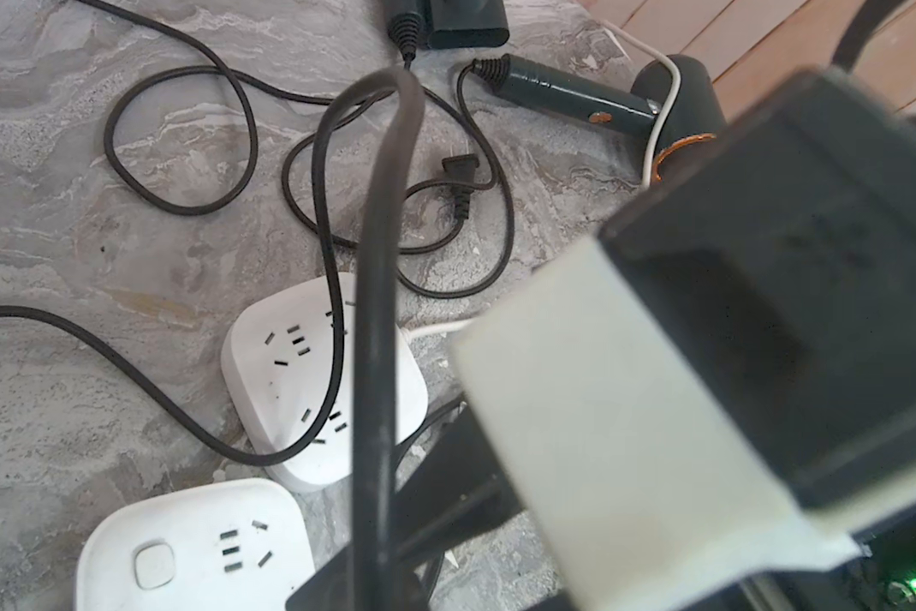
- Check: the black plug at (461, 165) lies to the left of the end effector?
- no
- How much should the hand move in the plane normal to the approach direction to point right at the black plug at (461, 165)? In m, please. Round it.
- It's 0.06 meters to the right and 0.04 meters down.
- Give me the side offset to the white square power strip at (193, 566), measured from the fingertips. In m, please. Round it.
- 0.08 meters to the left, roughly.
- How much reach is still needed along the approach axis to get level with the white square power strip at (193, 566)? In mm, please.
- Roughly 101 millimeters.
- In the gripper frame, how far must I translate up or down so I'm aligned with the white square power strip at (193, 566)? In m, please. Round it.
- The gripper should go 0.12 meters down.
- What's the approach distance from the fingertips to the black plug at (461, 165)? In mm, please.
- About 356 millimeters, forward only.
